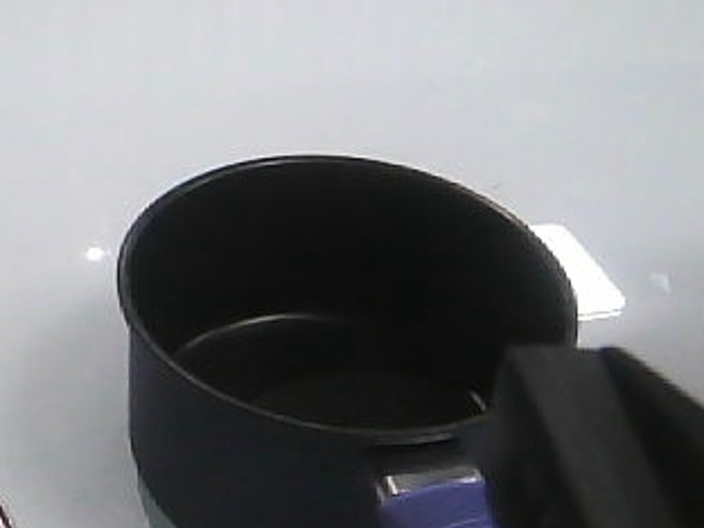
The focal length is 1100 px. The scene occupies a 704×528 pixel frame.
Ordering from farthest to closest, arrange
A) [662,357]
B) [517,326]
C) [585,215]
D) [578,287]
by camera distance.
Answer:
[585,215] > [578,287] > [662,357] > [517,326]

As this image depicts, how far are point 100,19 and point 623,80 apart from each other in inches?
14.73

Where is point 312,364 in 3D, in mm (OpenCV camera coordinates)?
(-18, 44, 496)

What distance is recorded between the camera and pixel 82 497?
428 millimetres

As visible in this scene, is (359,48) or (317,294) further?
(359,48)

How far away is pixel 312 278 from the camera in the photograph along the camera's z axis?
1.664 feet

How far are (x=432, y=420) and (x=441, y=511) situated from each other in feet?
0.462

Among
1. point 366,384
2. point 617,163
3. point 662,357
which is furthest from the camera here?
point 617,163

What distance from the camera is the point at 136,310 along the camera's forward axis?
38.4cm

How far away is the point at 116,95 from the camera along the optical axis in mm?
690

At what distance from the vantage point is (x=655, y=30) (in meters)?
0.859

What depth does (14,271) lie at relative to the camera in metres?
0.531

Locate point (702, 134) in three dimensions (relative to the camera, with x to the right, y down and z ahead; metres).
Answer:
(0.223, -0.084, 0.728)

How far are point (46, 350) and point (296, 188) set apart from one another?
0.133 meters

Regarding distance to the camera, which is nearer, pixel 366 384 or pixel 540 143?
pixel 366 384

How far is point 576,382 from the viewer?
0.103 m

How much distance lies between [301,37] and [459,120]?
0.493 feet

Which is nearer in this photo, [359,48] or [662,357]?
[662,357]

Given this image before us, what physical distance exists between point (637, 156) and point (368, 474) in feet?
1.307

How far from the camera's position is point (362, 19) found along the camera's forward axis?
0.826 metres

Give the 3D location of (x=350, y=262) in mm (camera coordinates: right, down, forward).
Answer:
(-1, -1, 500)

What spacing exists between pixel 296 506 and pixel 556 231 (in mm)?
289

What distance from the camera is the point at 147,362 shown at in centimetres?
37.9
